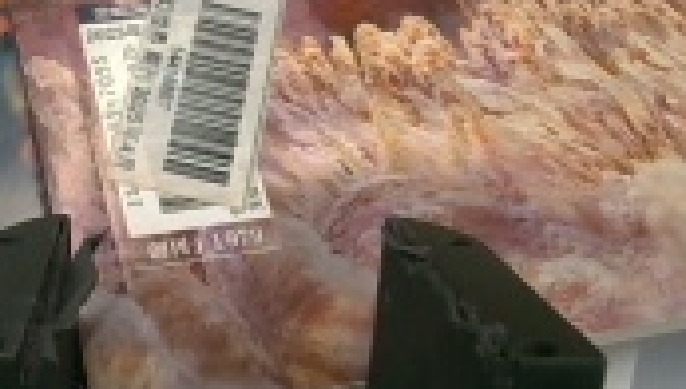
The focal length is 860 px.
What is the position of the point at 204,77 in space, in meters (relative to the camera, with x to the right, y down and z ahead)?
(-0.020, -0.016, 0.123)

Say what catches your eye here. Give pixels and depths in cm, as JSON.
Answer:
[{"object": "magazine", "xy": [569, 85], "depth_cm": 14.3}]

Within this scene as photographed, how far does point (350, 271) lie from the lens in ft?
0.361

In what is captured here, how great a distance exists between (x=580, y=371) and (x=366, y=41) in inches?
2.85

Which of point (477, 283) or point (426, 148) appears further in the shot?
point (426, 148)

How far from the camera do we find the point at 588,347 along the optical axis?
0.078 metres

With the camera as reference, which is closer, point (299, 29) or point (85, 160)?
point (85, 160)

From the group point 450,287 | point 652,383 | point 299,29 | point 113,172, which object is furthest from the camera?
point 652,383

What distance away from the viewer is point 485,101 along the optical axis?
5.34 inches

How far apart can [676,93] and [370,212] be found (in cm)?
6.0

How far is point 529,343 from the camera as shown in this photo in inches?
3.07

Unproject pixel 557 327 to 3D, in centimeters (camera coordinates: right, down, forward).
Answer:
(1.9, 1.2, 8.1)

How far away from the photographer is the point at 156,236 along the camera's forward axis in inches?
4.15

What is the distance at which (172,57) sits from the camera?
12.3 cm

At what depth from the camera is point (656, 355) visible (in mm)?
164

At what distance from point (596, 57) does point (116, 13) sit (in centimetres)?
7.5

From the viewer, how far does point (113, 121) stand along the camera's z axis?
114 millimetres
